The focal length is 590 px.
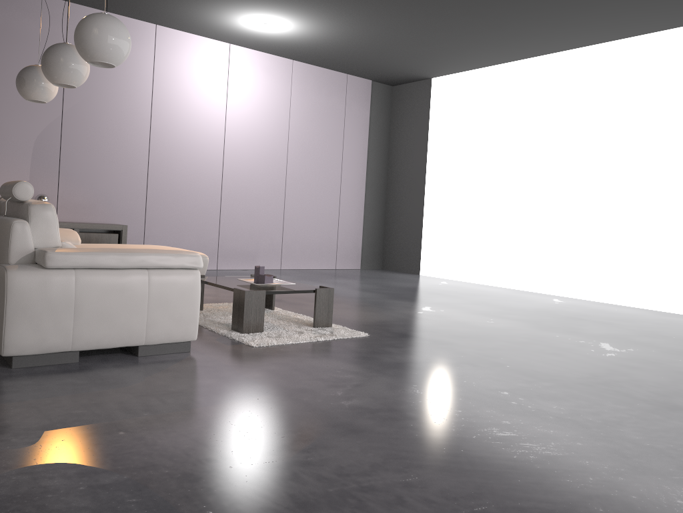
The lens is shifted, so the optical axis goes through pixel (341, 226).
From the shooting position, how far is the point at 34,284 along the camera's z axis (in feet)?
8.72

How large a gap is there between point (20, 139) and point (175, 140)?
5.72 ft

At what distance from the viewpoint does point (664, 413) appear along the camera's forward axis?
2.58 m

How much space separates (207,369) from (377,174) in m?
6.99

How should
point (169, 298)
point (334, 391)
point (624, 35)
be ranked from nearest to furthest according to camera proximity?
point (334, 391), point (169, 298), point (624, 35)

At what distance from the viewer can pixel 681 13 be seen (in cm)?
585

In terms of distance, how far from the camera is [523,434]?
220 centimetres

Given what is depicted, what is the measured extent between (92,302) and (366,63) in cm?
636

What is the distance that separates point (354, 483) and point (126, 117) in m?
6.27

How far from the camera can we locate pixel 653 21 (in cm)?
610

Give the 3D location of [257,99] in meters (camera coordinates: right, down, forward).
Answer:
(-1.16, -1.75, 8.11)

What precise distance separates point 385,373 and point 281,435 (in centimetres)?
103

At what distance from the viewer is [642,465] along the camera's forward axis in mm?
1968

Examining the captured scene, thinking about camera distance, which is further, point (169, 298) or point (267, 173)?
point (267, 173)

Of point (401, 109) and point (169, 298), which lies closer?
point (169, 298)

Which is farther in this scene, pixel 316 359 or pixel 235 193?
pixel 235 193

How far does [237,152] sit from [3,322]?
5.55 meters

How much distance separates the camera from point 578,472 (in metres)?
1.87

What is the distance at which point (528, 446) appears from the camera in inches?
81.7

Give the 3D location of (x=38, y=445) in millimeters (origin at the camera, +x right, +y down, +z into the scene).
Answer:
(-941, 675, 1833)

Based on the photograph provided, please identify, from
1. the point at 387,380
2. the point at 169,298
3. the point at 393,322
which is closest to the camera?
the point at 387,380

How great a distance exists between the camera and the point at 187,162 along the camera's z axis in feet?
24.7

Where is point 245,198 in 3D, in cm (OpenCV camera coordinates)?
(-131, -40, 807)
